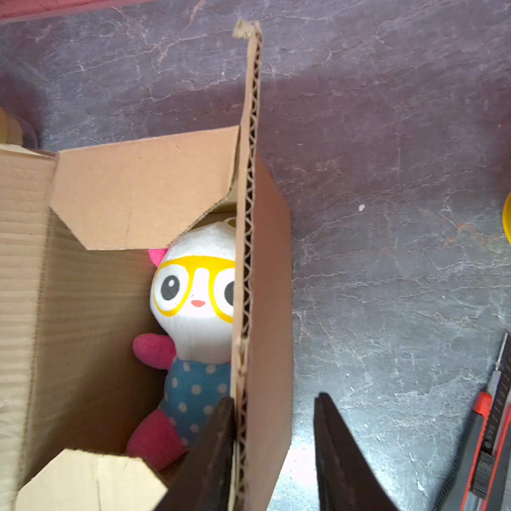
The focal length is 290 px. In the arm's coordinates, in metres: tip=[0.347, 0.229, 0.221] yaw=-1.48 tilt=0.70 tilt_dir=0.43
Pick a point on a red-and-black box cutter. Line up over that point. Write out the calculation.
Red-and-black box cutter: pixel (495, 425)
Spot straight below the gripper: (324, 339)
Offset right in the picture ~ 0.140 m
Offset up in the picture ~ -0.062 m
Picture right, in the arm's axes = (cos(yaw), sin(yaw)) = (cos(-1.48), sin(-1.48)) = (0.091, -0.996)
Picture up, in the arm's axes = (-sin(yaw), cos(yaw)) = (0.996, 0.091)
Move = offset right * picture right + offset up * picture up = 0.140 * (0.091, -0.996) + (-0.062) * (0.996, 0.091) = (-0.049, -0.145) m
New position = tip + move = (0.347, 0.229) + (-0.049, -0.145) = (0.298, 0.084) m
Distance to move = sqrt((-0.049)**2 + (-0.145)**2) = 0.153 m
Already lined up (within 0.02 m)? 0.153 >= 0.02, so no
